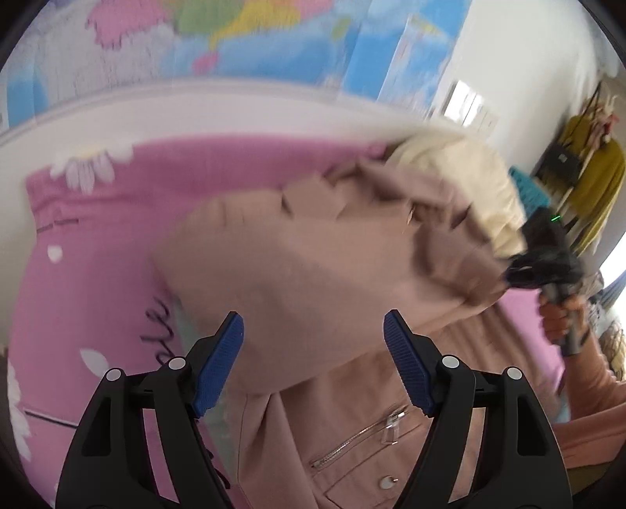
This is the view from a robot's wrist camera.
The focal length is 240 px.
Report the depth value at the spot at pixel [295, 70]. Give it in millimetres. Approximately 259 mm
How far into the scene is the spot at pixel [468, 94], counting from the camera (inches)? Approximately 14 in
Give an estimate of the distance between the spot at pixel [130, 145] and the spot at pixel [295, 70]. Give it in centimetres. Approximately 25 cm
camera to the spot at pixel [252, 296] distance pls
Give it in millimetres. Approximately 177 mm
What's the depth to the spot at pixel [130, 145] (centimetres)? Approximately 23 cm
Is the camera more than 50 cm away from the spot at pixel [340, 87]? No
